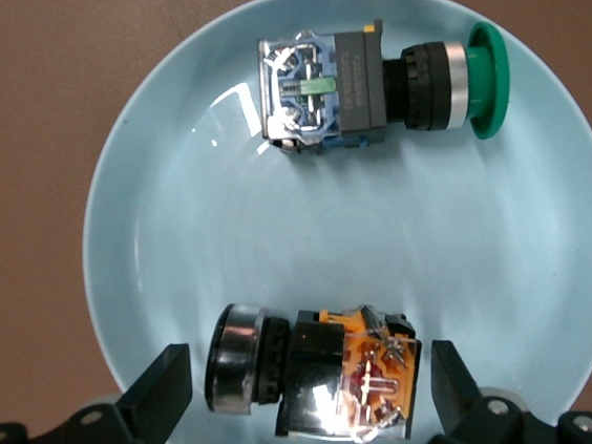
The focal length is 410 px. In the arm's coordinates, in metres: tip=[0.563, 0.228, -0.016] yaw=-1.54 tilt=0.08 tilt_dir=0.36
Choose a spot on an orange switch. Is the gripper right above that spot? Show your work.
Orange switch: at (315, 371)
Where the gripper would land: (313, 350)
Offset right in the image ≈ 0.004 m
Offset up in the image ≈ 0.007 m (as if seen from straight overhead; perspective puts the point's pixel below the landing spot)
Image right, in the arm's axes = (cos(yaw), sin(yaw)) = (cos(-1.54), sin(-1.54)) = (0.031, -1.000)
Image up, in the arm's axes = (-sin(yaw), cos(yaw)) = (1.000, 0.031)
Move = offset right · image right + offset up · image up = 0.004 · (0.031, -1.000) + 0.007 · (1.000, 0.031) = (0.007, -0.004) m
New position = tip + move = (0.563, 0.228) + (0.007, -0.004) = (0.570, 0.224) m
Distance to move = √(0.007² + (-0.004)²) = 0.008 m
Lined up (within 0.02 m)? 0.008 < 0.02, so yes
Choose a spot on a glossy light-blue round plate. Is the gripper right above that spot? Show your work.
Glossy light-blue round plate: at (524, 255)
Where the gripper would land: (313, 350)
Offset right in the image ≈ 0.082 m
Offset up in the image ≈ 0.037 m
Image right, in the arm's axes = (cos(yaw), sin(yaw)) = (cos(-1.54), sin(-1.54)) = (0.031, -1.000)
Image up, in the arm's axes = (-sin(yaw), cos(yaw)) = (1.000, 0.031)
Move = offset right · image right + offset up · image up = 0.082 · (0.031, -1.000) + 0.037 · (1.000, 0.031) = (0.040, -0.081) m
New position = tip + move = (0.563, 0.228) + (0.040, -0.081) = (0.603, 0.147) m
Distance to move = √(0.040² + (-0.081)²) = 0.090 m
Lined up (within 0.02 m)? 0.090 ≥ 0.02, so no
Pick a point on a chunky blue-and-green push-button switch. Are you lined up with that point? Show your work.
Chunky blue-and-green push-button switch: at (366, 87)
Where the gripper would land: (313, 350)
Offset right in the image ≈ 0.022 m
Offset up in the image ≈ 0.096 m
Image right, in the arm's axes = (cos(yaw), sin(yaw)) = (cos(-1.54), sin(-1.54)) = (0.031, -1.000)
Image up, in the arm's axes = (-sin(yaw), cos(yaw)) = (1.000, 0.031)
Move = offset right · image right + offset up · image up = 0.022 · (0.031, -1.000) + 0.096 · (1.000, 0.031) = (0.097, -0.019) m
New position = tip + move = (0.563, 0.228) + (0.097, -0.019) = (0.660, 0.209) m
Distance to move = √(0.097² + (-0.019)²) = 0.099 m
Lined up (within 0.02 m)? 0.099 ≥ 0.02, so no
